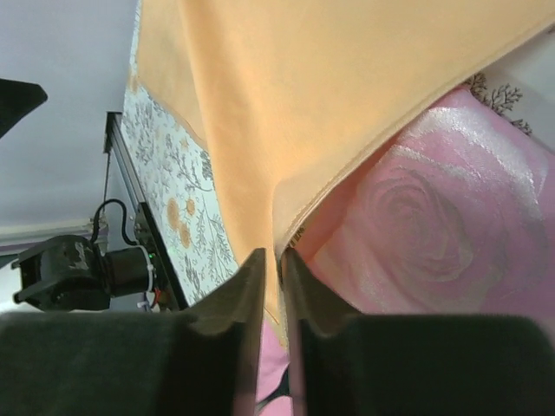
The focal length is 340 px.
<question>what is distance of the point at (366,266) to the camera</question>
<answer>about 6.7 inches</answer>
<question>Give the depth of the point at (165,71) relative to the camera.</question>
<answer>about 15.5 inches</answer>
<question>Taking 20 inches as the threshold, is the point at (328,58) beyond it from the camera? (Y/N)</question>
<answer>N</answer>
